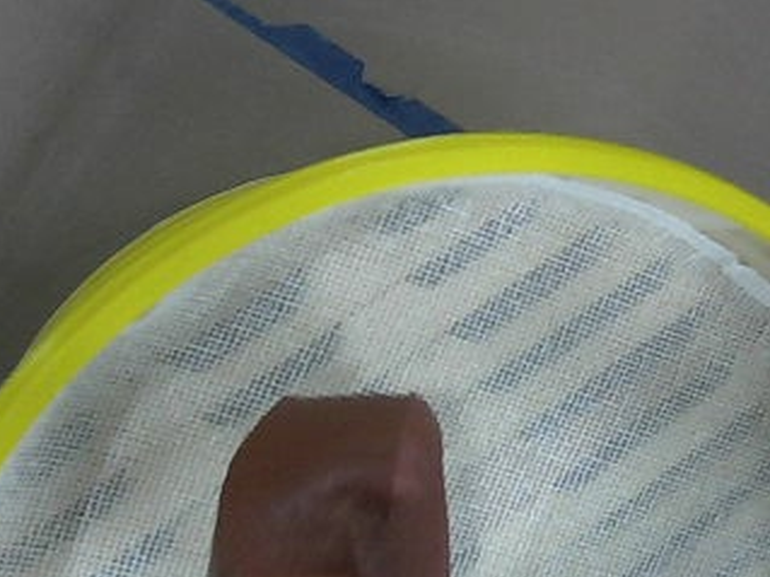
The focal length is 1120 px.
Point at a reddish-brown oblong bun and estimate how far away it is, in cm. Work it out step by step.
Pixel: (331, 551)
Edge pixels: (211, 561), (447, 561)
Span in the image = 447 - 211 = 236 px
True span ~ 4.6 cm
Depth = focal length * true span / span in the image = 1120 * 4.6 / 236 = 21.8 cm
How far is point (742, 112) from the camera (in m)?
0.343
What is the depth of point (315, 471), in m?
0.212
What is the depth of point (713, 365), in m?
0.252
